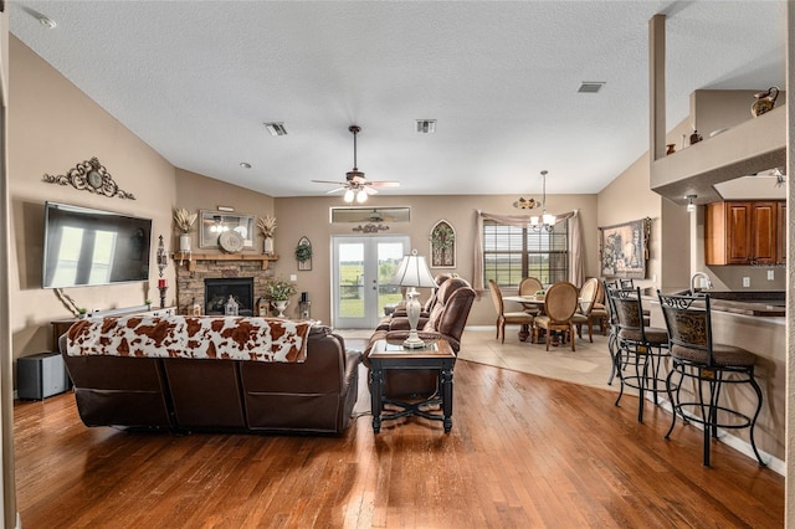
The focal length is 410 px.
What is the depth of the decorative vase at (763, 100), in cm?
268.6
